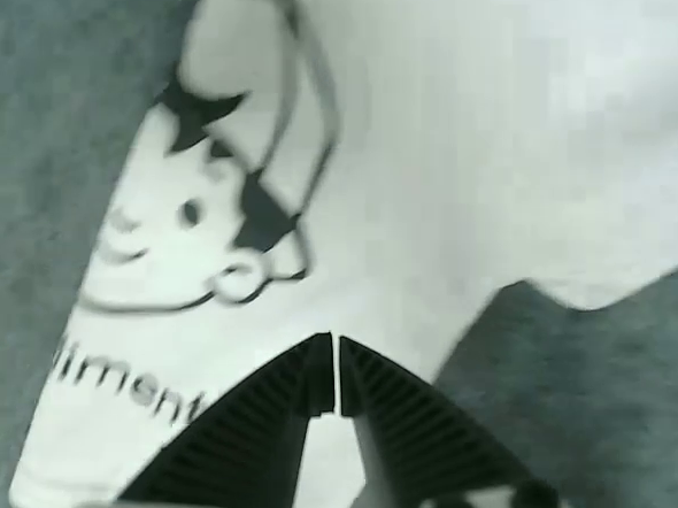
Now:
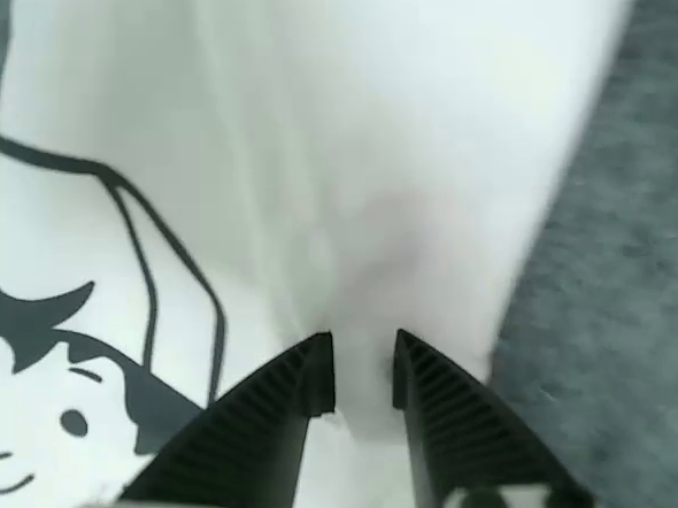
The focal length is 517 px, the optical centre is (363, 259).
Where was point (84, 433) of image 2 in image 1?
[201, 219]
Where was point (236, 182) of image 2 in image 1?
[375, 34]
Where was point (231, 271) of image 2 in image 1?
[353, 105]
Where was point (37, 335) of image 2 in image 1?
[189, 128]
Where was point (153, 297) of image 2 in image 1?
[288, 114]
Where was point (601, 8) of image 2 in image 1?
out of view
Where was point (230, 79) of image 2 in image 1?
out of view
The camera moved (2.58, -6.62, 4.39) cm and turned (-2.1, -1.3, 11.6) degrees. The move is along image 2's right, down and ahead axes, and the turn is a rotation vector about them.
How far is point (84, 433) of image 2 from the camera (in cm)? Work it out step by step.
Match in image 1: (201, 219)
Lens distortion: small
With the camera's turn undone = (201, 219) rotated by (2.1, 1.3, -11.6) degrees = (207, 232)
Disparity in y = 232 − 433 = -201 px
Pixels from centre = 232 − 259 = -27 px
Depth = (focal length × move down − pixels from centre × move ahead) / disparity = (517 × (-6.62) − (-27) × 4.39) / (-201) = (-3422.54 − (-118.53)) / (-201) = -3304.01 / (-201) = 16.4 cm
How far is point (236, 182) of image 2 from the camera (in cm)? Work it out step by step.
Match in image 1: (375, 34)
Lens distortion: small
With the camera's turn undone = (375, 34) rotated by (2.1, 1.3, -11.6) degrees = (339, 12)
Disparity in y = 12 − 182 = -170 px
Pixels from centre = 12 − 259 = -247 px
Depth = (focal length × move down − pixels from centre × move ahead) / disparity = (517 × (-6.62) − (-247) × 4.39) / (-170) = (-3422.54 − (-1084.33)) / (-170) = -2338.21 / (-170) = 13.8 cm
